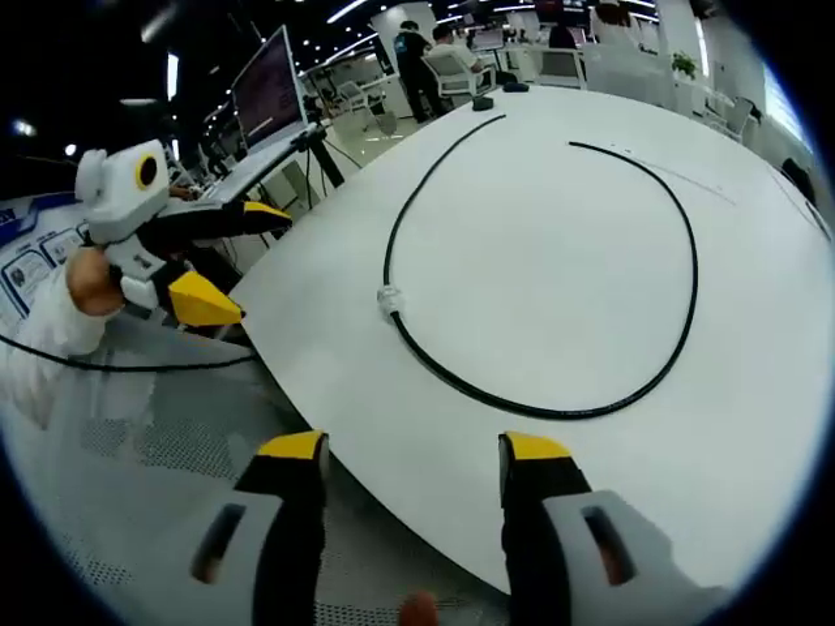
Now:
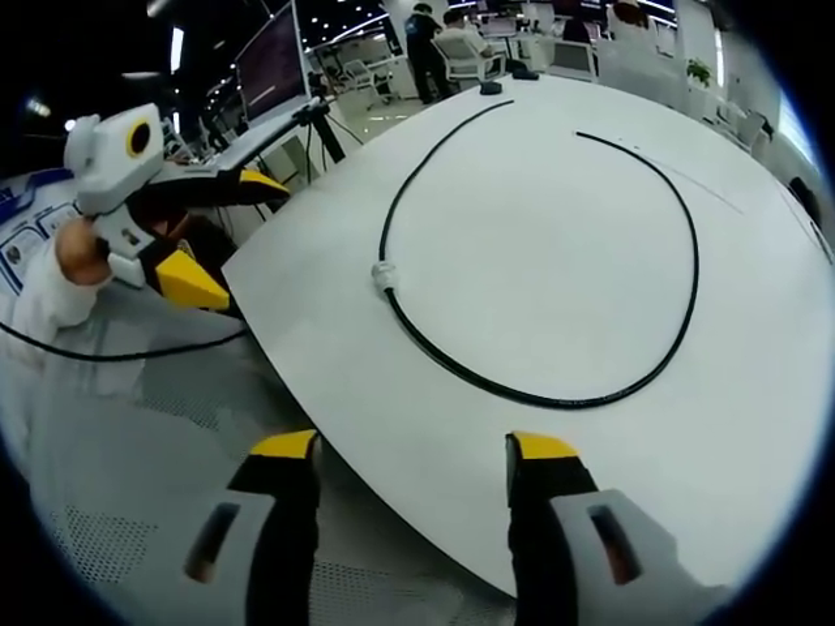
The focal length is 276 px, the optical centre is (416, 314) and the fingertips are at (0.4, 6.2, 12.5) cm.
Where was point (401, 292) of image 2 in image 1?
[407, 315]
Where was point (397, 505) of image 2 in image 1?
[406, 518]
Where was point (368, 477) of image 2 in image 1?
[379, 494]
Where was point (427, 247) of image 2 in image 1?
[429, 269]
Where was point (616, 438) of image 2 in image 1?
[621, 446]
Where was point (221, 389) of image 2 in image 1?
[231, 414]
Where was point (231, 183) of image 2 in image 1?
[236, 213]
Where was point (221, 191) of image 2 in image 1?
[226, 221]
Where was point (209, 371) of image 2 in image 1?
[219, 396]
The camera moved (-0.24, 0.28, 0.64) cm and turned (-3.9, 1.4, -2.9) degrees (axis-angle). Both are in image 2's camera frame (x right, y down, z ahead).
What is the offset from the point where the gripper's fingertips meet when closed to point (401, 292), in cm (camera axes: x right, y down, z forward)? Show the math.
Match in image 1: (407, 315)
Lens distortion: small
With the camera's turn undone = (407, 315) rotated by (3.9, -1.4, 2.9) degrees = (401, 296)
Parallax in y = 296 - 292 = 4 px, too small to triangulate
Depth by eye ≈ 25.7 cm
Right of the camera = (x - centre x) * depth / focal length = (401 - 416) * 25.7 / 276 = -1.4 cm
Down from the camera = (y - centre y) * depth / focal length = (292 - 314) * 25.7 / 276 = -2.0 cm
Offset = (right, down, depth) - fingertips = (-1.4, -2.0, 25.7) - (0.4, 6.2, 12.5) = (-1.8, -8.2, 13.2) cm
Is that point where the fingertips would close? no
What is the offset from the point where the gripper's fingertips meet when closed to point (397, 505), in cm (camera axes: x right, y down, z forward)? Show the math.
Match in image 1: (406, 518)
Lens distortion: too large to triangulate
Depth by eye ≈ 15.9 cm
Right of the camera ≈ -1.4 cm
Down from the camera ≈ 13.4 cm
Offset = (right, down, depth) - fingertips = (-1.4, 13.4, 15.9) - (0.4, 6.2, 12.5) = (-1.8, 7.2, 3.4) cm
Is that point where the fingertips would close? no
